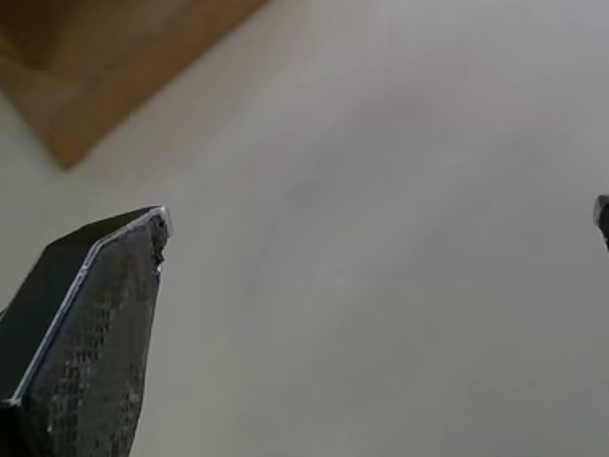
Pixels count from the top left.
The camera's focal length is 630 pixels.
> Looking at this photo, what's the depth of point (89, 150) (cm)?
The depth is 17.2 centimetres.
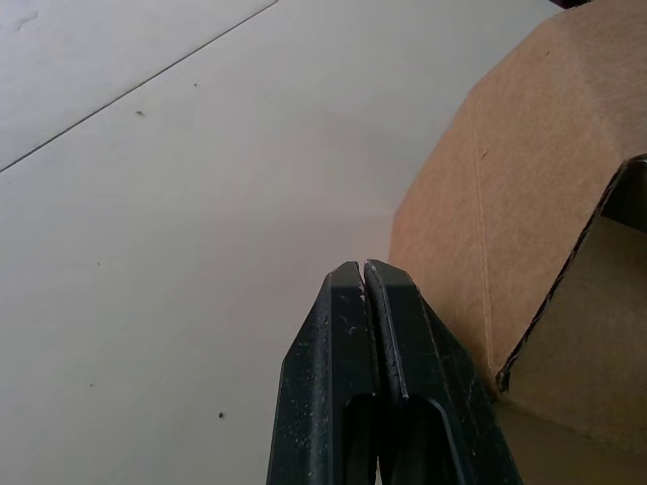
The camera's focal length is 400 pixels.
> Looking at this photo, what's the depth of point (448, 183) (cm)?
The depth is 11.3 centimetres.
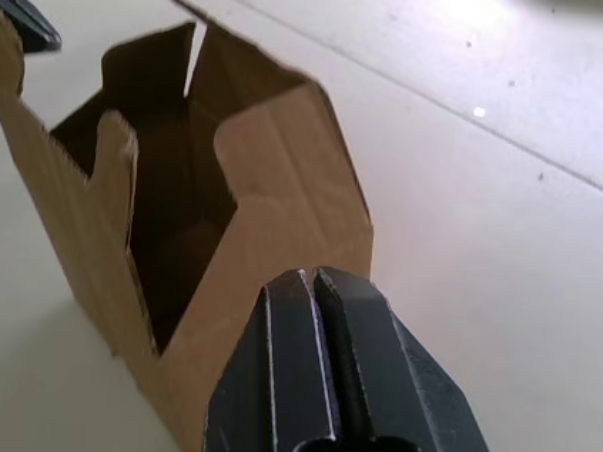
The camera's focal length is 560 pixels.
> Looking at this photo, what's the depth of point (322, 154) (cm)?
The depth is 15.2 centimetres.
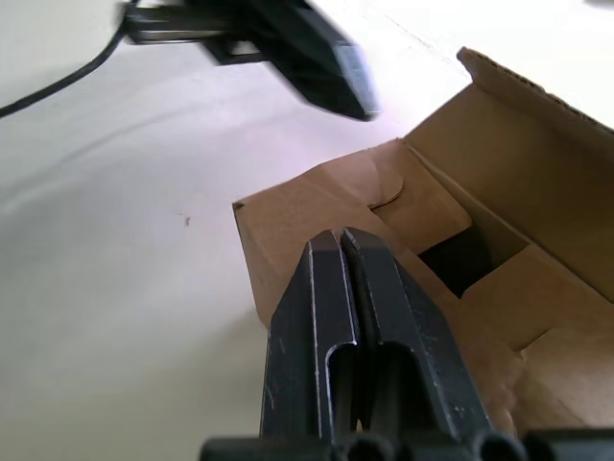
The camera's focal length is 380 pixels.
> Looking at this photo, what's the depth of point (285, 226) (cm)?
The depth is 11.7 centimetres.
